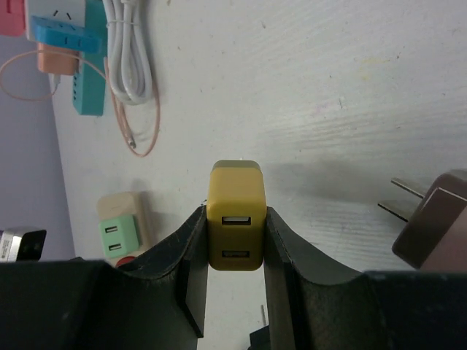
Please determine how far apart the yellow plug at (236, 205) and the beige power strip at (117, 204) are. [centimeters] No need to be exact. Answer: roughly 24 centimeters
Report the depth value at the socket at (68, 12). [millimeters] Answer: roughly 331 millimeters
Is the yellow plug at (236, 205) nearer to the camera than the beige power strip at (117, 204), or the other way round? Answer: the yellow plug
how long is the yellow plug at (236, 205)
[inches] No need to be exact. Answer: roughly 2 inches
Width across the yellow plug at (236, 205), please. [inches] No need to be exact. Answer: roughly 1 inch
